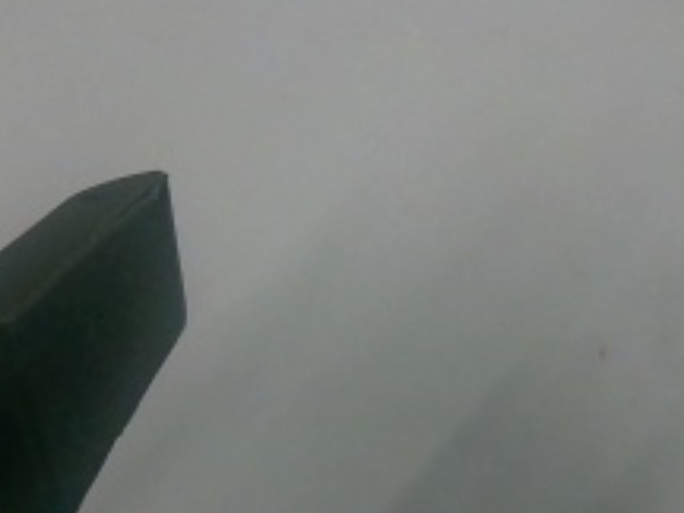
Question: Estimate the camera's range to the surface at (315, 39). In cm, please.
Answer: 21cm

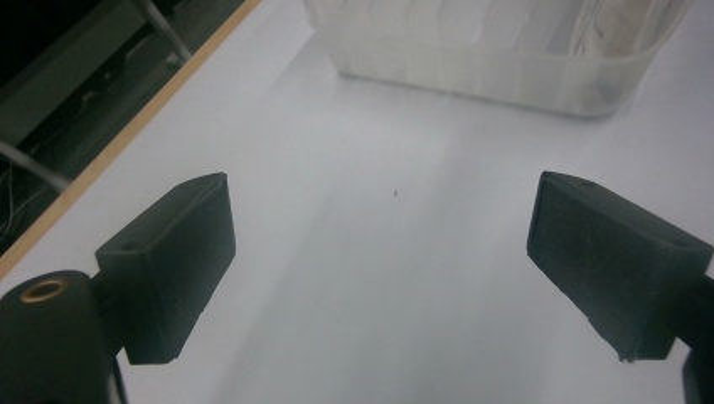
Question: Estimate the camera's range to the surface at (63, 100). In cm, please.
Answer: 141cm

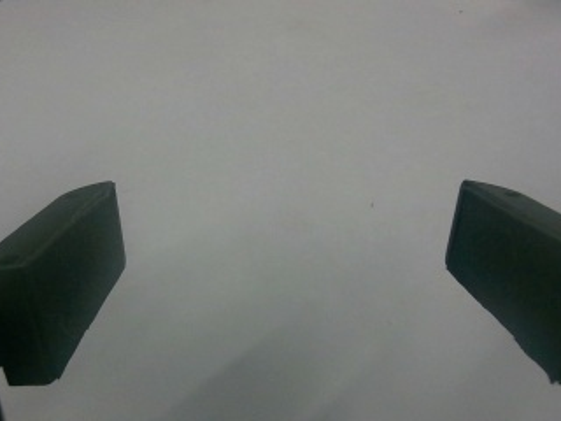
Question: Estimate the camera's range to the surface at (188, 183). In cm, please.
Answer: 18cm

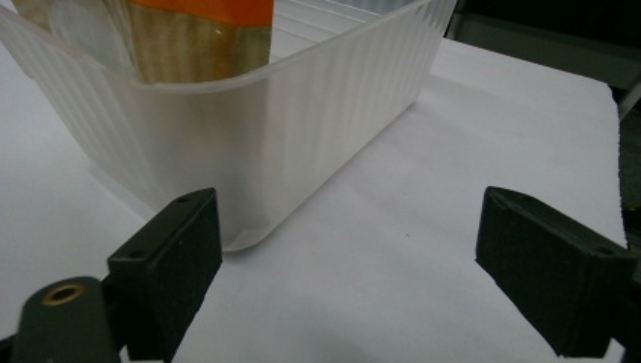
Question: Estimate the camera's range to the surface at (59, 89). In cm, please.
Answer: 13cm

